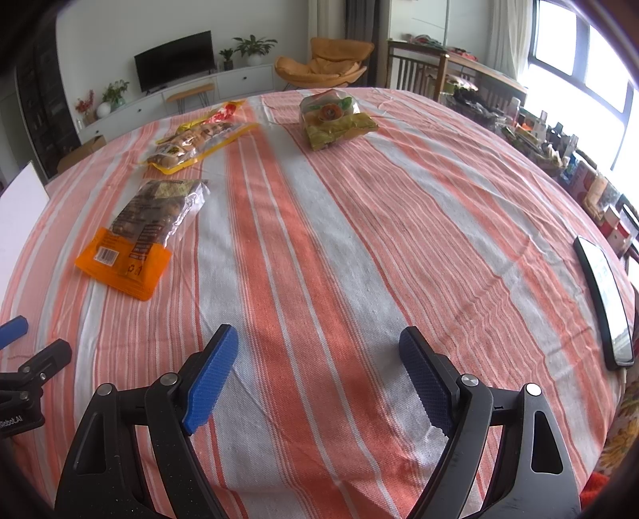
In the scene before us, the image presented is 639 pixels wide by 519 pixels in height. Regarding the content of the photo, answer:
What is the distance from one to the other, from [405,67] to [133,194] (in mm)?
2311

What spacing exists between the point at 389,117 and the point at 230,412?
42.1 cm

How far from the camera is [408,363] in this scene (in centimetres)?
10.1

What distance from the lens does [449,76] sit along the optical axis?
48.84 inches

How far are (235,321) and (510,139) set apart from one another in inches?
27.80

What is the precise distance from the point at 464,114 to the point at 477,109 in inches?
2.86

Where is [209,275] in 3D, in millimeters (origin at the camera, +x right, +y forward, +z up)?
(-69, 147, -7)

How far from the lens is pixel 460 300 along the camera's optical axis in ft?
0.436

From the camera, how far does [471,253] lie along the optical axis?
15.6cm

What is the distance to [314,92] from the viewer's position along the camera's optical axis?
45.1 centimetres

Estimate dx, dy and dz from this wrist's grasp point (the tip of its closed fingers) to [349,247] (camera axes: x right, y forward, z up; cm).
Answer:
(2.1, 3.1, 4.8)

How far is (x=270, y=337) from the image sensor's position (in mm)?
122

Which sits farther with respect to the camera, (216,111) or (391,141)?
(216,111)

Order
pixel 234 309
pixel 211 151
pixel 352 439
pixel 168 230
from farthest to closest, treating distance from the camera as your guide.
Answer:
pixel 211 151
pixel 168 230
pixel 234 309
pixel 352 439

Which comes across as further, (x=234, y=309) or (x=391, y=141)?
(x=391, y=141)

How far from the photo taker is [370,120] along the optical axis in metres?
0.221

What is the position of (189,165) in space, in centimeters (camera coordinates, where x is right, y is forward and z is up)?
(-14.5, 23.9, 11.3)

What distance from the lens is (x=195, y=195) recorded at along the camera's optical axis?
18.6 cm

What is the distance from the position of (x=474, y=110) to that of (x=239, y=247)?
0.809 meters

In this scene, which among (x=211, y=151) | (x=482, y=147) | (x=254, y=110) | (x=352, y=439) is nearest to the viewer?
(x=352, y=439)

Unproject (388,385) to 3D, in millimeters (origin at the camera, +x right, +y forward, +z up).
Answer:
(35, 105, -59)

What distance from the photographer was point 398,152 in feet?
0.826

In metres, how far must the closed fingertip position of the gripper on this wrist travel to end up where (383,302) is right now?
0.040

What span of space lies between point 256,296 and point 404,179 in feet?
0.564

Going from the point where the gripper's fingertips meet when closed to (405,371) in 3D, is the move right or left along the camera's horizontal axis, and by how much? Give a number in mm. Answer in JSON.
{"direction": "right", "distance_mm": 43}

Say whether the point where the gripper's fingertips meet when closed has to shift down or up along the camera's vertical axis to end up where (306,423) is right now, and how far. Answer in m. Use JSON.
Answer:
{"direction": "down", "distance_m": 0.036}
